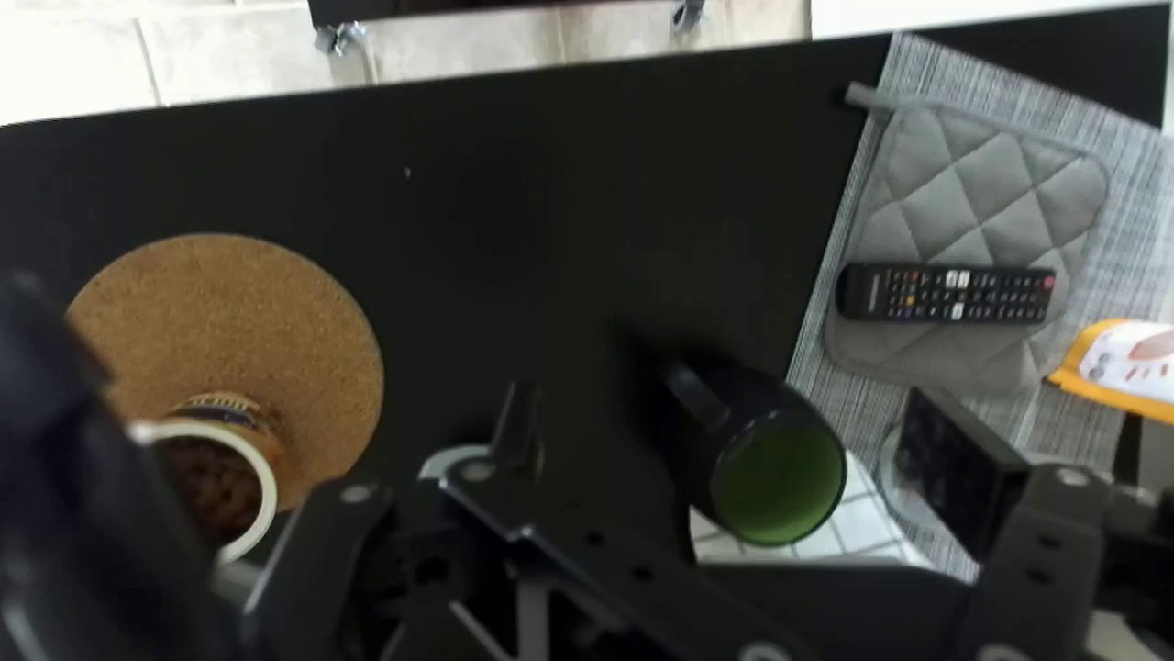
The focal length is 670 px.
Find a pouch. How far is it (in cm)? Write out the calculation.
Location: (1134, 365)
Endpoints: (1109, 406), (1134, 320)
Apparent size = sqrt((1134 - 1109)^2 + (406 - 320)^2) = 90 px
Actual size ≈ 7.1 cm
Depth = focal length * actual size / apparent size = 670 * 7.1 / 90 = 52.9 cm
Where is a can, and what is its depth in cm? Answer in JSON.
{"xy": [226, 486], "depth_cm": 39.2}
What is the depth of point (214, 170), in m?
0.386
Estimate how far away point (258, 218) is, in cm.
39.6
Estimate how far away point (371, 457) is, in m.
0.447
